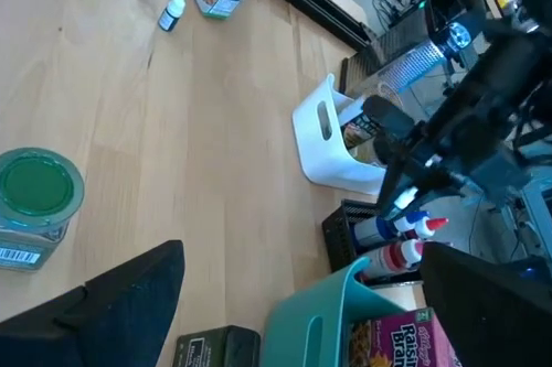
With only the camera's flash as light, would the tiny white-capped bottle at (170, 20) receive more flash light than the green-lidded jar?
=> no
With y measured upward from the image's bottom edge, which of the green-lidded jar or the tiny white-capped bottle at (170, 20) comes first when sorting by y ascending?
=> the green-lidded jar
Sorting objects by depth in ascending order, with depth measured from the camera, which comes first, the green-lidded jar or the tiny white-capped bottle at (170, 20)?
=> the green-lidded jar
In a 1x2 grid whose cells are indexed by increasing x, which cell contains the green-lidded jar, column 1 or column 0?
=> column 0
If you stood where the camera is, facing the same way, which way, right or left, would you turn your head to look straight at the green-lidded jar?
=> left
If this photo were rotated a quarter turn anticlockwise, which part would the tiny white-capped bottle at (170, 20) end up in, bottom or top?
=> bottom
